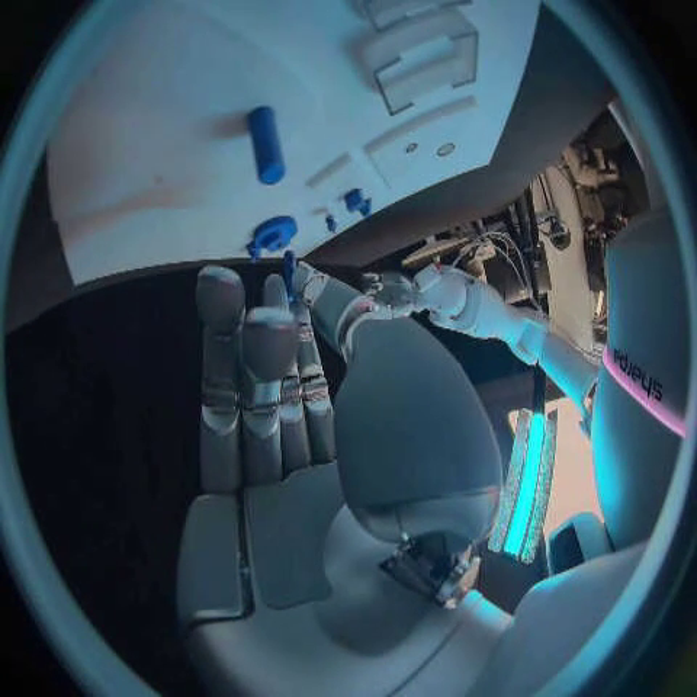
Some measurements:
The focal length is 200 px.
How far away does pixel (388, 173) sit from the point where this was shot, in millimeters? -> 200 millimeters
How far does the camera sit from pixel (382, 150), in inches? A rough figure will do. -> 6 inches
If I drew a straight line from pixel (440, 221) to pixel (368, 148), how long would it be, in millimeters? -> 453 millimeters
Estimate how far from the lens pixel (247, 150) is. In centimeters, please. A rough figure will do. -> 11 centimeters
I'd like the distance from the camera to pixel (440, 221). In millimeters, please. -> 495 millimeters
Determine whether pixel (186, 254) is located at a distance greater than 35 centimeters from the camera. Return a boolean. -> false
